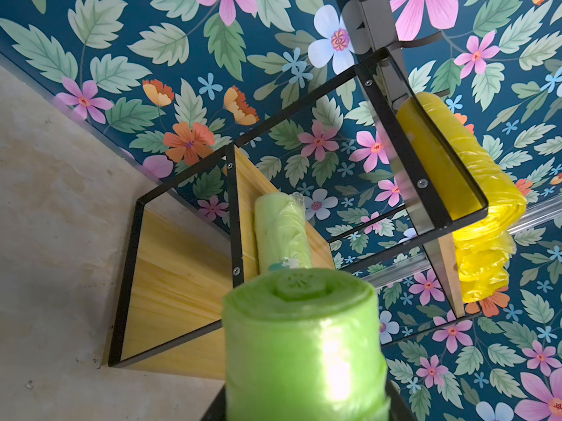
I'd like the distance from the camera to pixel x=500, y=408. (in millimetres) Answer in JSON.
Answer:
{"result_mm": 555}
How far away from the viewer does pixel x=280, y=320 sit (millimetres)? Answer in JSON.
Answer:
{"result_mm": 61}
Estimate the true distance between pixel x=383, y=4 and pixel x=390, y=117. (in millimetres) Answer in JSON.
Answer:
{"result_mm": 167}
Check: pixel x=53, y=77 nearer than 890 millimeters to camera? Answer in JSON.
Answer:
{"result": true}
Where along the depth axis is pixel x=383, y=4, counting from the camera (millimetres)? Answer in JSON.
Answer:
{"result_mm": 336}
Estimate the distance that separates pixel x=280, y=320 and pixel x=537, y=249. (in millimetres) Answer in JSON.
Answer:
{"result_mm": 888}
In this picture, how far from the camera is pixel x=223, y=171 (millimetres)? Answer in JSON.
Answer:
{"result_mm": 542}
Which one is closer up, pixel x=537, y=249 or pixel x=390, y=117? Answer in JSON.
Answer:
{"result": "pixel x=390, y=117"}
